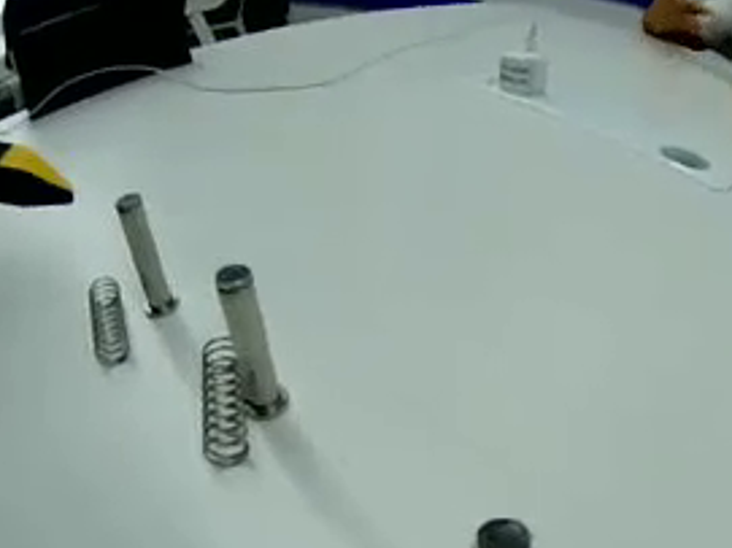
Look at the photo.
**Question:** Verify: the spot at (538, 435) has smaller depth from the camera than the spot at (255, 238).
**Answer:** Yes

**Question:** depth from camera for the spot at (522, 238)
**Answer:** Approximately 285 millimetres

**Question:** how far away is the spot at (68, 282) from the camera in this shot
**Answer:** Approximately 285 millimetres

**Question:** Which is the closer of the two, the spot at (487, 381) or the spot at (236, 238)?
**Answer:** The spot at (487, 381)

